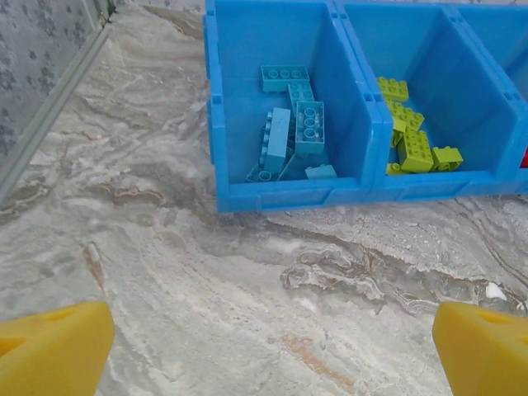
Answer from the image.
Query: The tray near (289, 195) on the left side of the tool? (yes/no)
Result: No.
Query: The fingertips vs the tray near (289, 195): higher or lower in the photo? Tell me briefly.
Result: The fingertips are lower in the photo.
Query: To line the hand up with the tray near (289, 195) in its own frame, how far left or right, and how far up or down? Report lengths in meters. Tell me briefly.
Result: You'd move 0.017 meters right and 0.061 meters down.
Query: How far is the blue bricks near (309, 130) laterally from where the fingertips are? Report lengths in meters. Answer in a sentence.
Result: Seen from the wrist camera, the blue bricks near (309, 130) is offset from the fingertips by 0.041 meters right.
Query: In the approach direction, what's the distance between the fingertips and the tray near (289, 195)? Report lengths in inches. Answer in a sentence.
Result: The along-axis distance from the fingertips to the tray near (289, 195) works out to 8.6 inches.
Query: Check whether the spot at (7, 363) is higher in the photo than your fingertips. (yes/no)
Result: No.
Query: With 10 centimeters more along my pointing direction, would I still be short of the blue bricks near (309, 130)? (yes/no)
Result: Yes.
